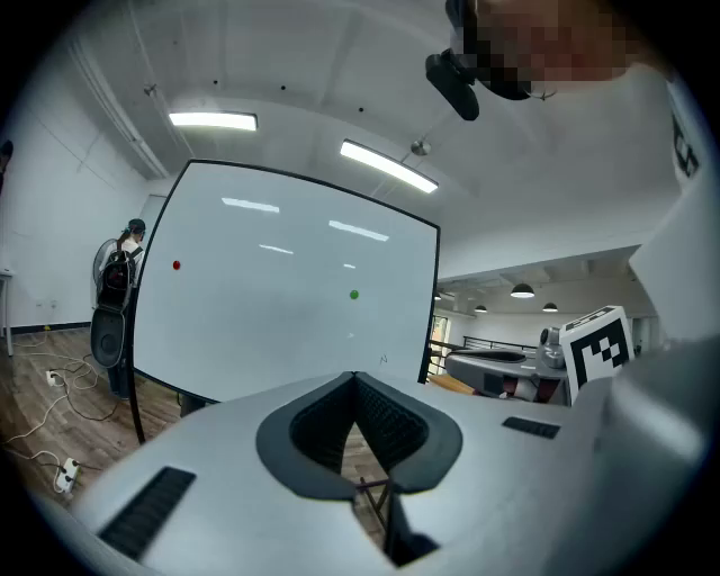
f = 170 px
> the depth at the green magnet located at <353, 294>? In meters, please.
0.59
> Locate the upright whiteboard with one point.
<259, 339>
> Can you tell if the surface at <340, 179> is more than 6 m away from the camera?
no
